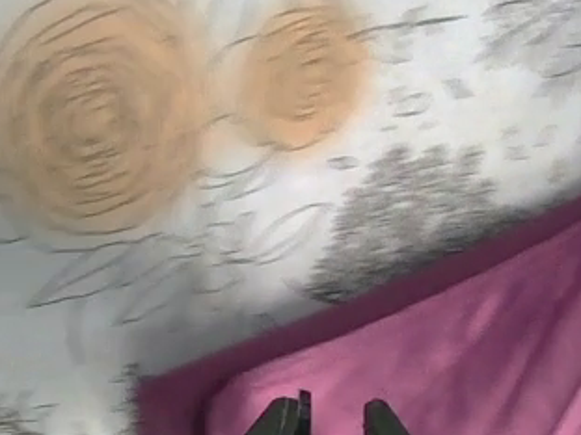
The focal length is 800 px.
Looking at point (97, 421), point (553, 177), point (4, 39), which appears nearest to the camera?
point (4, 39)

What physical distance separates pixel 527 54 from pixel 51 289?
128mm

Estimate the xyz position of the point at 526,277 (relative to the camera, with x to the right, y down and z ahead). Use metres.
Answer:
(0.068, 0.017, 0.225)

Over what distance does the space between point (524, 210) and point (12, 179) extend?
14.8 cm

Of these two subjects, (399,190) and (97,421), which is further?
(399,190)

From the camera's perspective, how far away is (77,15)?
11.9 centimetres

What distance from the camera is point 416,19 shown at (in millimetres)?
166

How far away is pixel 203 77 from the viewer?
0.136 meters

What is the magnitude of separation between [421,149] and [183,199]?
2.52 inches

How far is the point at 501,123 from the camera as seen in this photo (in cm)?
20.0

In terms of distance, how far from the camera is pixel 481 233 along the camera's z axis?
0.694 ft

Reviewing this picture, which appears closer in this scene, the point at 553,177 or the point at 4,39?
the point at 4,39

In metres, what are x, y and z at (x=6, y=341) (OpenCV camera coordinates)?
(-0.045, 0.020, 0.128)

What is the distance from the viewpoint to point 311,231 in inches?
6.56

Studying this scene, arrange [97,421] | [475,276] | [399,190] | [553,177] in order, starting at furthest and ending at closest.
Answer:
[553,177]
[475,276]
[399,190]
[97,421]

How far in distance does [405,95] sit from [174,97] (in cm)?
5.8

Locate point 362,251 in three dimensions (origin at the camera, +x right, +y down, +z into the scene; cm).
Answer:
(1.6, 0.8, 18.0)

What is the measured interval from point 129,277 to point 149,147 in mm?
23

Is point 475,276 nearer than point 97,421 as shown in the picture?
No

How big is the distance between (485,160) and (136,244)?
99mm

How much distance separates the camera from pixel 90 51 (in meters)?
0.122

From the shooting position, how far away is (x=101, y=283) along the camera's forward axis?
0.136 metres

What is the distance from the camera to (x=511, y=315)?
229 mm
